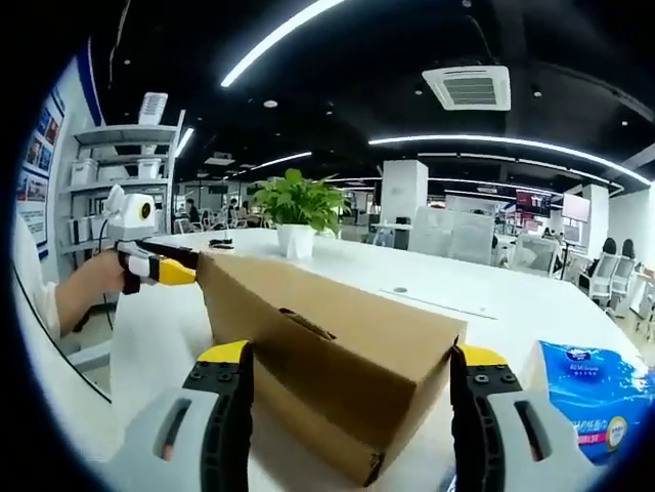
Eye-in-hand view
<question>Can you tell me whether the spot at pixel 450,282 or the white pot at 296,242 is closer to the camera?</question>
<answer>spot at pixel 450,282</answer>
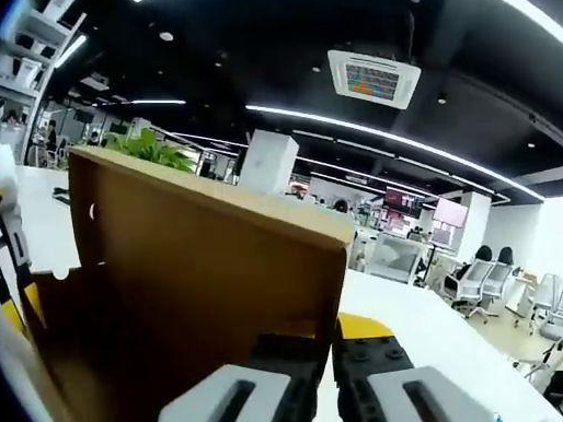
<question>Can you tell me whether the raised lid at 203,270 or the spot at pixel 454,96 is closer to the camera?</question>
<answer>raised lid at 203,270</answer>
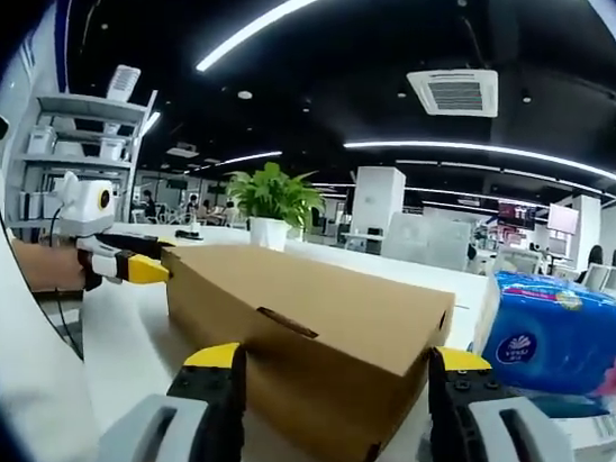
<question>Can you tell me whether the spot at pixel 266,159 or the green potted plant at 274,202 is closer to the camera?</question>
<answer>green potted plant at 274,202</answer>
